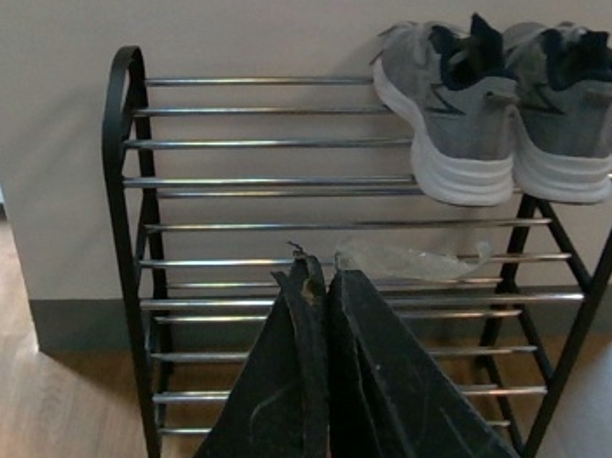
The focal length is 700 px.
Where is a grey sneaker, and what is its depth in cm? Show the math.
Location: (442, 79)
Endpoints: (437, 22), (458, 204)
Size in pixels = sqrt((458 - 437)^2 + (204 - 22)^2) = 183 px
Real size: about 14.9 cm
Distance = focal length * real size / size in pixels = 700 * 14.9 / 183 = 57.0 cm
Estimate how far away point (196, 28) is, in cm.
69.3
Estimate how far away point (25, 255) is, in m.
0.924
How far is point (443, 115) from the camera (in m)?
0.551
